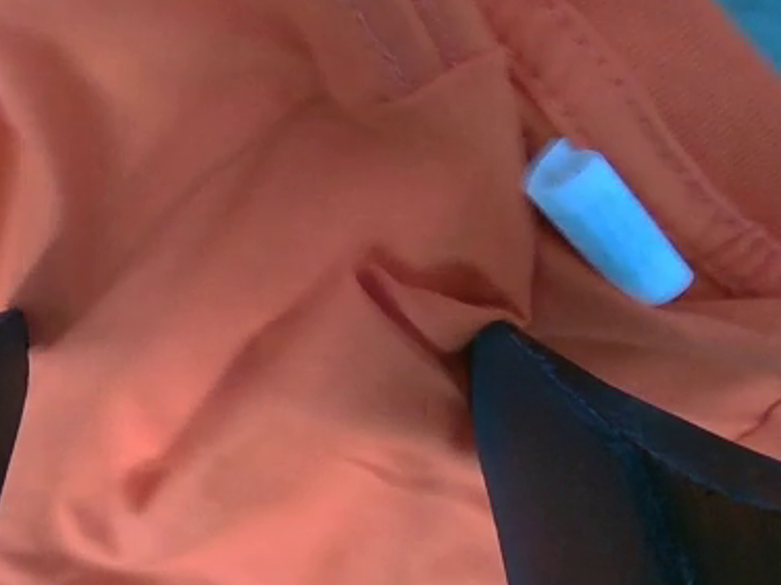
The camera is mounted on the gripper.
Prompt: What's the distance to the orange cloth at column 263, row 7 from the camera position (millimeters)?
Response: Around 124mm

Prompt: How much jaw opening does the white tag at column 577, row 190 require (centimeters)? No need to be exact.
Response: Around 1cm

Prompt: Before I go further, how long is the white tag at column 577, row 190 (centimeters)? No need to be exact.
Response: Around 3cm

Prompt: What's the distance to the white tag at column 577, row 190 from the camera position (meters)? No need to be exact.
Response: Around 0.12m

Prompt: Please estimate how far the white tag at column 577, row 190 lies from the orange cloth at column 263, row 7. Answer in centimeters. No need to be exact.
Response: Around 5cm

